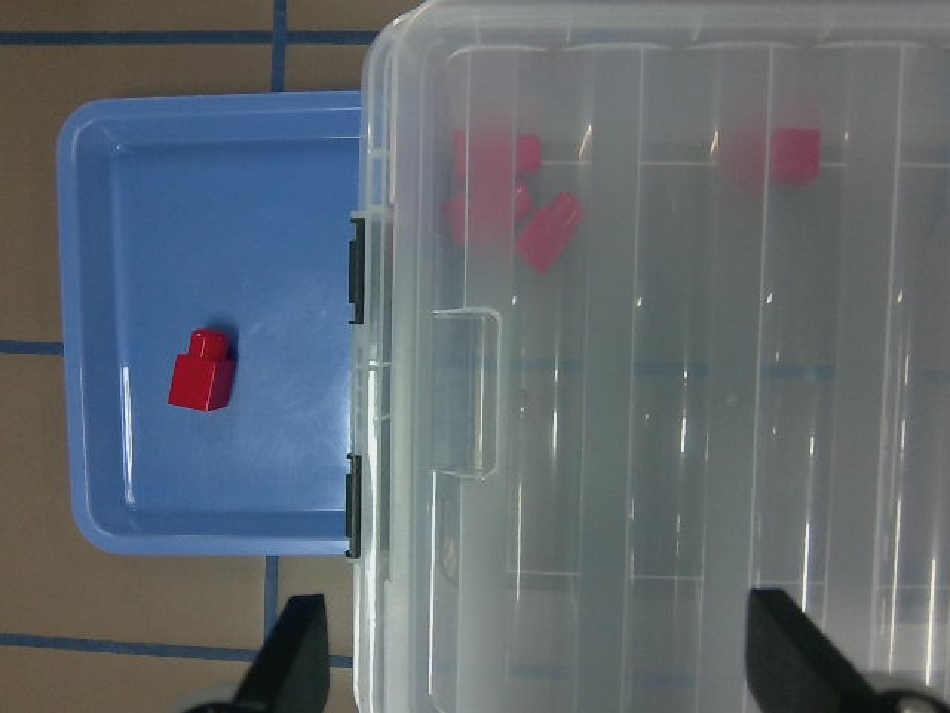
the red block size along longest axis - 6 cm
